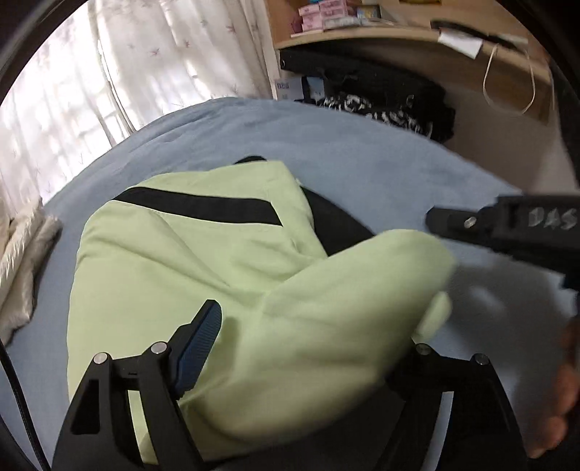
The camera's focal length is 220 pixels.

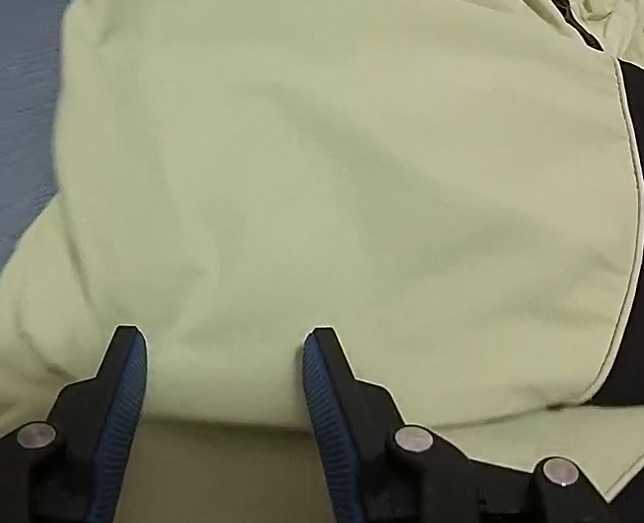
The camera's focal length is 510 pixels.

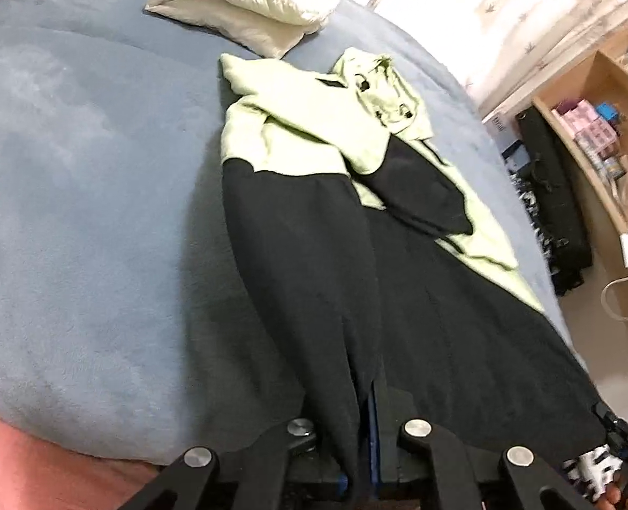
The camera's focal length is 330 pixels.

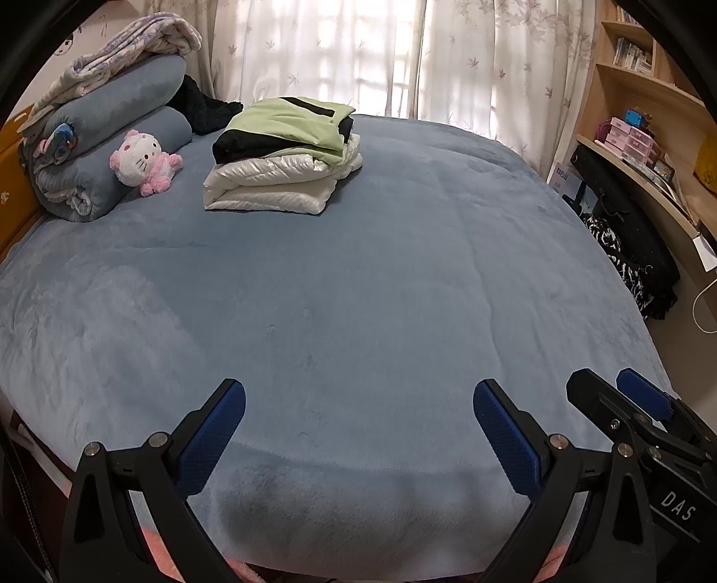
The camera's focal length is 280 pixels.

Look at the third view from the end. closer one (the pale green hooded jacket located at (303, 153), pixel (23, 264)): pixel (23, 264)
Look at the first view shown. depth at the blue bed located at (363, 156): 30 centimeters
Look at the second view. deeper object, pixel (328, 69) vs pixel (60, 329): pixel (328, 69)
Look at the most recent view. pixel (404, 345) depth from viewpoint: 36 centimeters
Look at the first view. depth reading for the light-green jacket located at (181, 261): 15 centimeters
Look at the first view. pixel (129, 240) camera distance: 17 centimeters
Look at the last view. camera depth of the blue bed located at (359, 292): 42 centimeters
